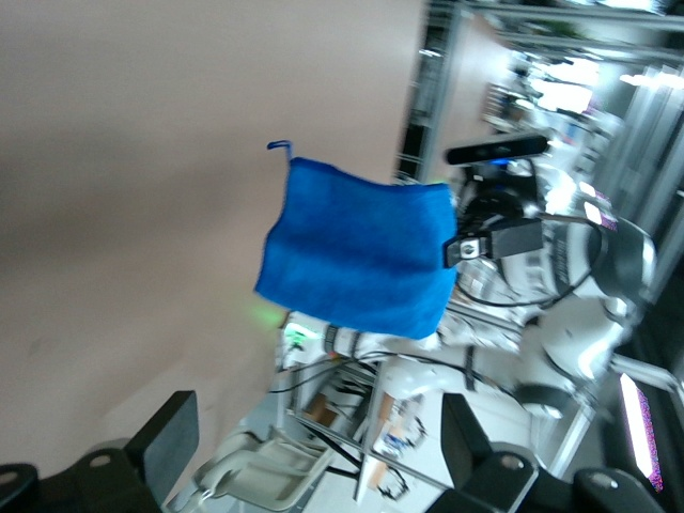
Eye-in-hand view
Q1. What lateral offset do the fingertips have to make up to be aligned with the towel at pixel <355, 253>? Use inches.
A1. right by 0.8 in

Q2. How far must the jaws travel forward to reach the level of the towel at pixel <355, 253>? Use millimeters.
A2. 262 mm

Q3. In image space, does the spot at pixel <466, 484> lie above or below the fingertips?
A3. below

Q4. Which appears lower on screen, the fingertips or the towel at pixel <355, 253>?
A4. the fingertips

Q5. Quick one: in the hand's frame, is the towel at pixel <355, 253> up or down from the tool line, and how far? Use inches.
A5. up by 1.8 in

